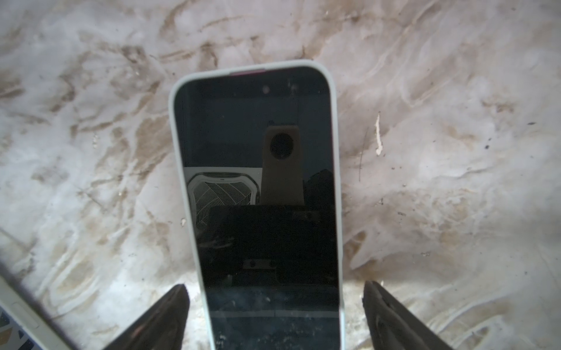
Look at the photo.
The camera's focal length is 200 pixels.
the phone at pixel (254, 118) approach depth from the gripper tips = 39 mm
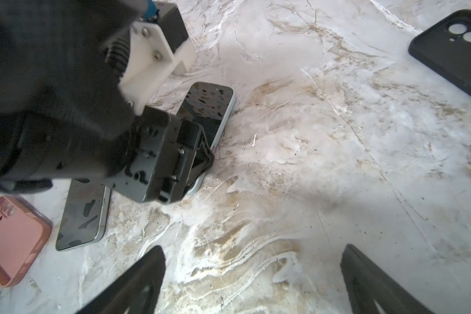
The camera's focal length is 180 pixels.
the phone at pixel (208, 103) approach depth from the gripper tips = 199 mm
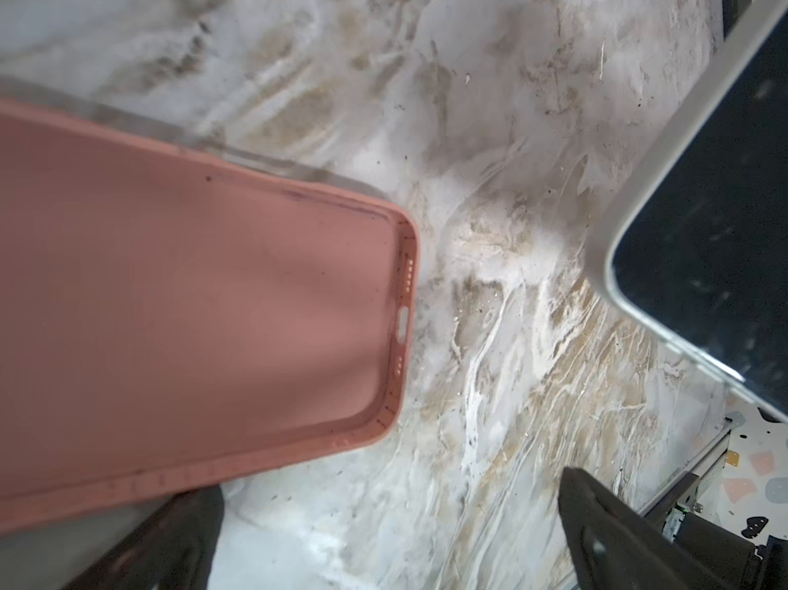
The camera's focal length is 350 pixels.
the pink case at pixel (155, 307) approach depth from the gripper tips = 11 mm
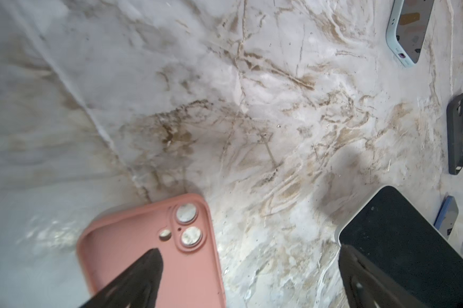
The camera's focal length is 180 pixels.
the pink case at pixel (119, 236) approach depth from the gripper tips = 20 mm
